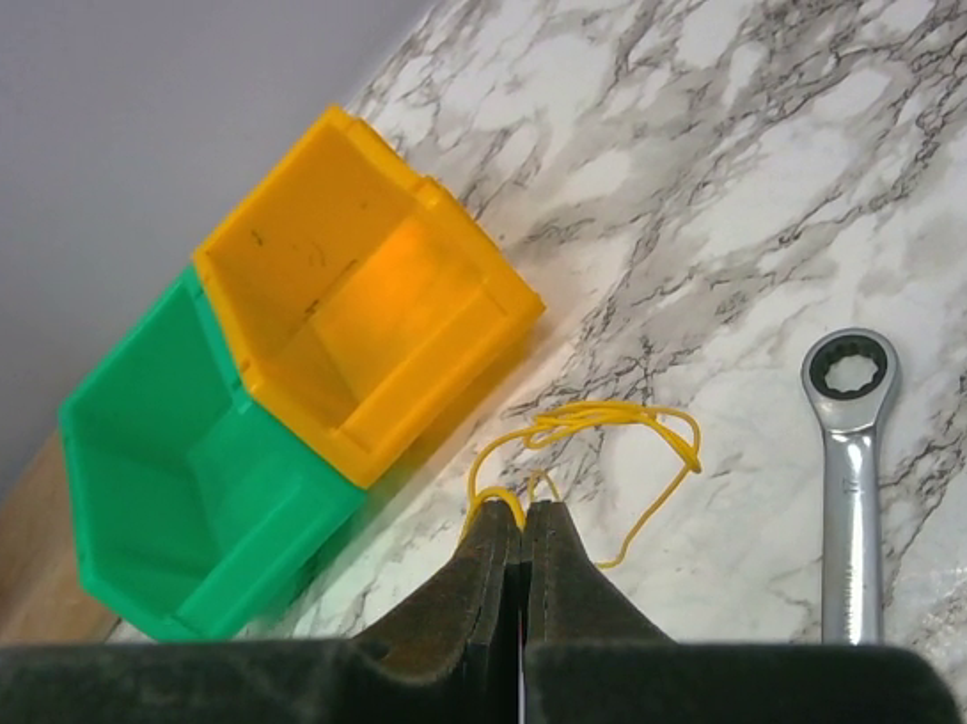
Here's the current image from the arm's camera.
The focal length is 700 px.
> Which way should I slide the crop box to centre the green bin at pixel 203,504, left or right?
left
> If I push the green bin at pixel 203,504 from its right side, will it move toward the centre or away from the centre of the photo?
away from the centre
